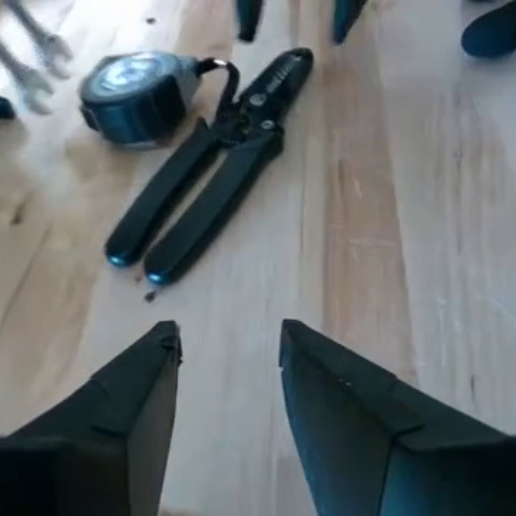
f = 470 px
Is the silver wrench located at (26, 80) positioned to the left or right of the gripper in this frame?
left
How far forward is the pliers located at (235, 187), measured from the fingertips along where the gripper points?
about 11.5 centimeters
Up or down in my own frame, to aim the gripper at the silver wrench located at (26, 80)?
up
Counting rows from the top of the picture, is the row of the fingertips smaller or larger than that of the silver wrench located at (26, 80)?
larger
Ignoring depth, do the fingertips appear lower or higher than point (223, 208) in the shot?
lower
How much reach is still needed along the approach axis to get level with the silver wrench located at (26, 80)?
about 30.9 centimeters
